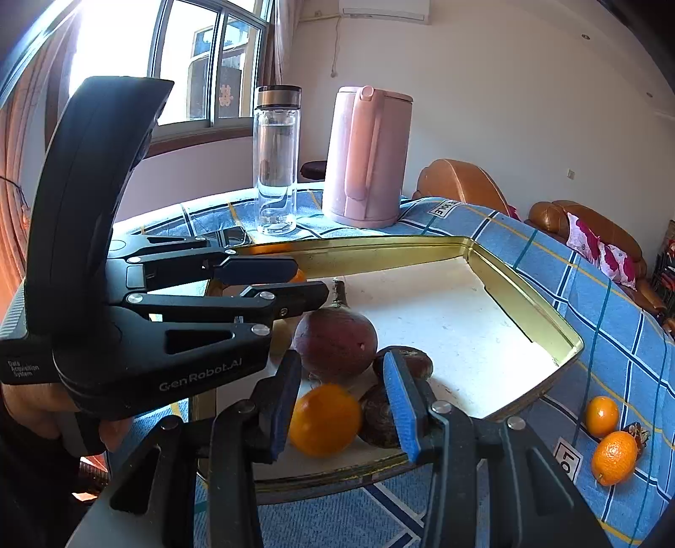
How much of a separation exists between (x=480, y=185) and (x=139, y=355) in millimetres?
1395

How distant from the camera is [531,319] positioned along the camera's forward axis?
20.7 cm

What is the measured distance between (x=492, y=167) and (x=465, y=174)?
1.240 meters

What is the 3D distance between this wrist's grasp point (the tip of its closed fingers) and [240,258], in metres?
0.084

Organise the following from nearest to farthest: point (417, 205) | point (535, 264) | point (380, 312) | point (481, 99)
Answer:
1. point (380, 312)
2. point (535, 264)
3. point (417, 205)
4. point (481, 99)

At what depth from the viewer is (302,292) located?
14.0 cm

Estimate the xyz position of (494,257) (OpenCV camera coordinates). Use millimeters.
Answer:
(172, -37, 252)

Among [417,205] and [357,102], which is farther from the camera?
[417,205]

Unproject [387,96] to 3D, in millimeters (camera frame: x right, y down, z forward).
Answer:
(66, -268, 280)

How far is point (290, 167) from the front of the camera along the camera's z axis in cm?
32.5

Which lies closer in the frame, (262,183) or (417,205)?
(262,183)

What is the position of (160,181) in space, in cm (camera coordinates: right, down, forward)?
(-90.7, -55.2, 99.3)

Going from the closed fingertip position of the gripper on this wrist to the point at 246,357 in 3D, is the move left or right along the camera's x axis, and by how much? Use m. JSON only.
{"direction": "left", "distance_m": 0.036}

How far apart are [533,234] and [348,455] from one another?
15.88 inches

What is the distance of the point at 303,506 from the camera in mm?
103

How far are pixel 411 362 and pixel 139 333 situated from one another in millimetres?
144

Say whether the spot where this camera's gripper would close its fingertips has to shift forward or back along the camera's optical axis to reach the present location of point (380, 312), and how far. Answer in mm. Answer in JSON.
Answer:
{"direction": "forward", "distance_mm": 102}

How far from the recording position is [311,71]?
1.758 m

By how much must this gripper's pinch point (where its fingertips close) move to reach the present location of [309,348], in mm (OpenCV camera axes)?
(-19, -3, 15)

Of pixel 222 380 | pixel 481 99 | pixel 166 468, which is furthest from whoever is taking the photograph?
pixel 481 99

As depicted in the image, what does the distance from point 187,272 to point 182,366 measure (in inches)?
3.32

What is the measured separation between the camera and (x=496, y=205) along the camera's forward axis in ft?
3.379

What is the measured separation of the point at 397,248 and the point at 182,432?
0.828 feet

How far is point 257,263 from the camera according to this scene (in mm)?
154

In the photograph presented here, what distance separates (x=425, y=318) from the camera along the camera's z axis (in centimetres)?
22.9

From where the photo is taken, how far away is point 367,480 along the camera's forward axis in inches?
4.28

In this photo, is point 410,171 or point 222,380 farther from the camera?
point 410,171
